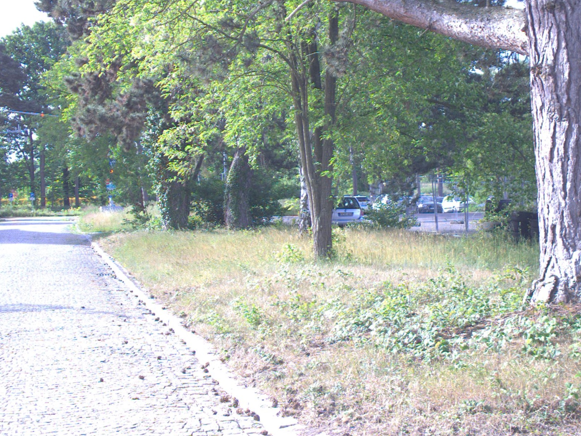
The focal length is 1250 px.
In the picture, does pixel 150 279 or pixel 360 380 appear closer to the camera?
pixel 360 380

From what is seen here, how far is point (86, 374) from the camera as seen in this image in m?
11.1

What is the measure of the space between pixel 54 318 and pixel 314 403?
30.0 ft

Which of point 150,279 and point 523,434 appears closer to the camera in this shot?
point 523,434

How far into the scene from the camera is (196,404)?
956cm

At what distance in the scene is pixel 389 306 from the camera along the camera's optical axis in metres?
13.3

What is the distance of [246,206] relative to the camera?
40.2 meters

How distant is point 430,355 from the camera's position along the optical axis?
8950 mm

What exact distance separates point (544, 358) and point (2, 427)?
3715mm

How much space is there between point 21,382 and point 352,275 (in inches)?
328

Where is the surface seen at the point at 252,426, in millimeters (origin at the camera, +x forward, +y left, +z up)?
(8309, 255, -1376)

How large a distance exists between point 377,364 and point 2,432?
2.66 meters

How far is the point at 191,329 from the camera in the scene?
14.1 m

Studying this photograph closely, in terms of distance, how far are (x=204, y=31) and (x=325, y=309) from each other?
26.7 feet

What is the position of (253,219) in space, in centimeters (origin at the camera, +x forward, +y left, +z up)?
(4023, 119, -4)

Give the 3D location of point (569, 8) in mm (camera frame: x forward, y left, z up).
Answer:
(10338, -2322, 1731)

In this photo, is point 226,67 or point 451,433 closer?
point 451,433

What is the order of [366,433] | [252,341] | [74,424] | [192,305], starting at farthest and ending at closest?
[192,305], [252,341], [74,424], [366,433]

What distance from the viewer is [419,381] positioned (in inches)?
327

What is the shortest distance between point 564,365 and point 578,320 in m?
1.37

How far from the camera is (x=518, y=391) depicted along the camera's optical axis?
7489mm

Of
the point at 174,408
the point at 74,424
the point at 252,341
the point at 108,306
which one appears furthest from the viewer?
the point at 108,306

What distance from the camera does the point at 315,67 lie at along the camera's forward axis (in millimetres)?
21721
